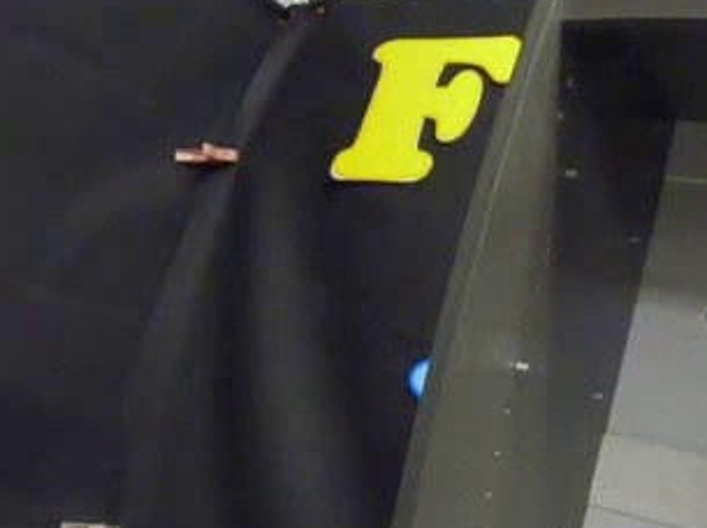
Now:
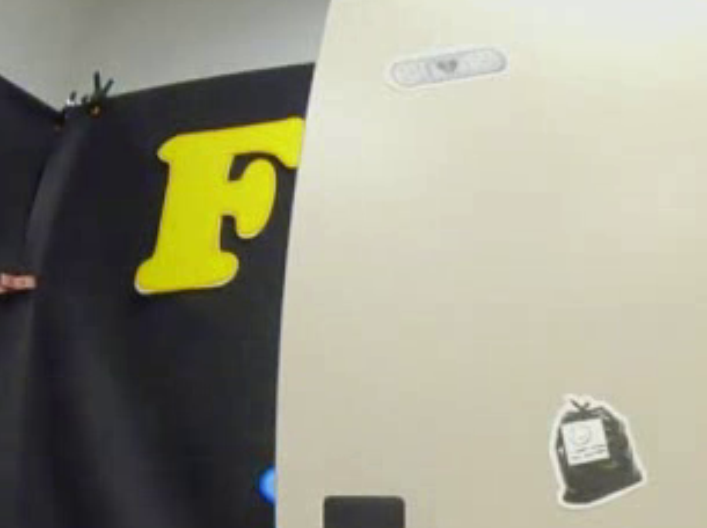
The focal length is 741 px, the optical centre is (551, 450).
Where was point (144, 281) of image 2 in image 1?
[341, 168]
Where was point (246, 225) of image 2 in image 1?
[446, 129]
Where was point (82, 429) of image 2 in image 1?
[252, 300]
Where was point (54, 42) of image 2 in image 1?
out of view
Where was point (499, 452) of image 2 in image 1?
moved
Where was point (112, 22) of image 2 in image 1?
out of view
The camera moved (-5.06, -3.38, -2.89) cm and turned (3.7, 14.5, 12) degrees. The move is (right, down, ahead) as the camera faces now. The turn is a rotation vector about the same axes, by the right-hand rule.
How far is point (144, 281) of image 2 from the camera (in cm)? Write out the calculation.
Same point in image 1: (341, 168)
Lens distortion: too large to triangulate
Estimated depth ≈ 94.5 cm
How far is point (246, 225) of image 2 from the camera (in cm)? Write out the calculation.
Same point in image 1: (446, 129)
Lens distortion: too large to triangulate
Estimated depth ≈ 94.7 cm
